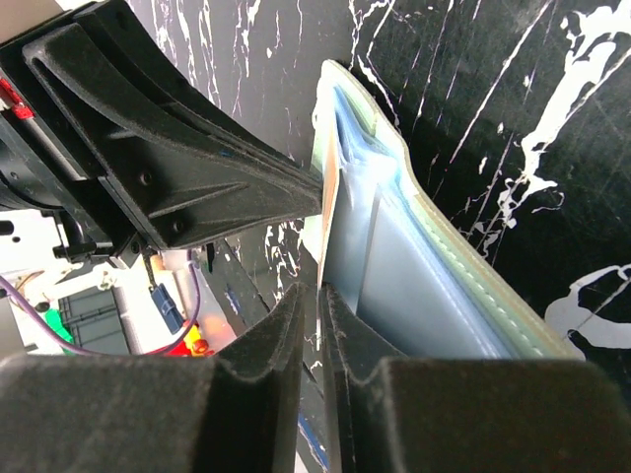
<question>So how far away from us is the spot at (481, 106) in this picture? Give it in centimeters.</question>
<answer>11.0 cm.</answer>
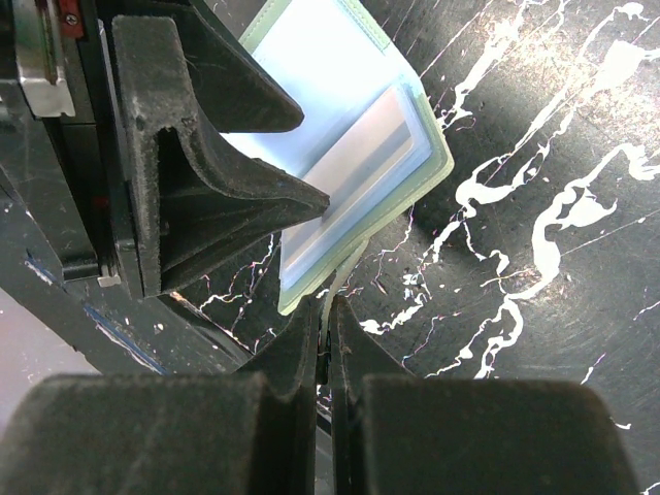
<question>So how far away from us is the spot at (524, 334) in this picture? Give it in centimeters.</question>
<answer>21.5 cm.</answer>
